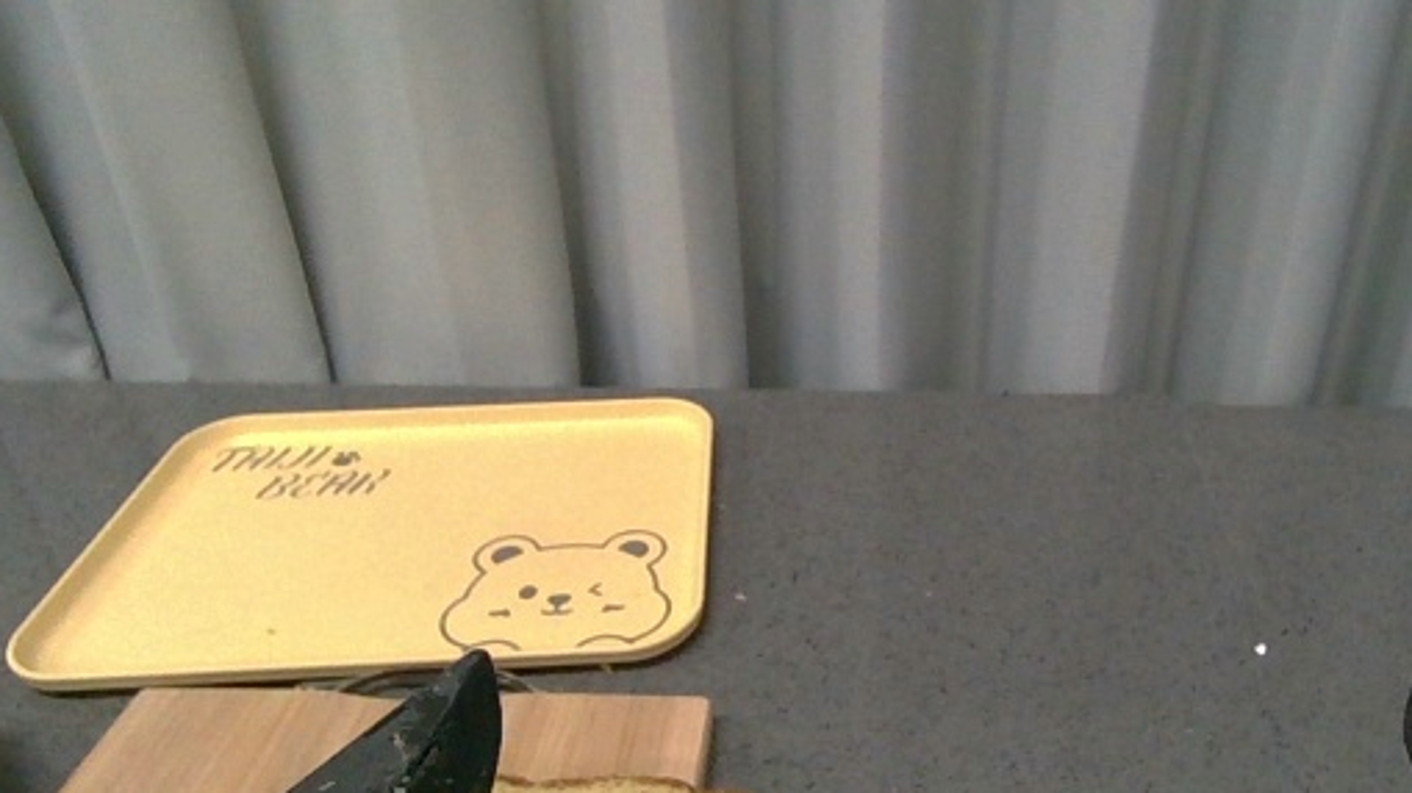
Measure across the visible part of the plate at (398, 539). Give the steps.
Physical size ≈ 31.0 cm
Edges: (82, 556), (705, 526)
Size in the image = √((705 − 82)² + (556 − 526)²) = 624 px
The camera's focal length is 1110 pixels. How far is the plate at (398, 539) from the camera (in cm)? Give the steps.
Depth = focal length × physical size ÷ size in the image = 1110 × 31.0 ÷ 624 = 55.1 cm
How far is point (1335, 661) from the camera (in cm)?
49.2
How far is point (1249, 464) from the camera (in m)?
0.64
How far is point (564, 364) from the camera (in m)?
0.73
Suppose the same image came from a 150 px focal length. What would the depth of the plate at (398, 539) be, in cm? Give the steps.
Depth = focal length × physical size ÷ size in the image = 150 × 31.0 ÷ 624 = 7.5 cm
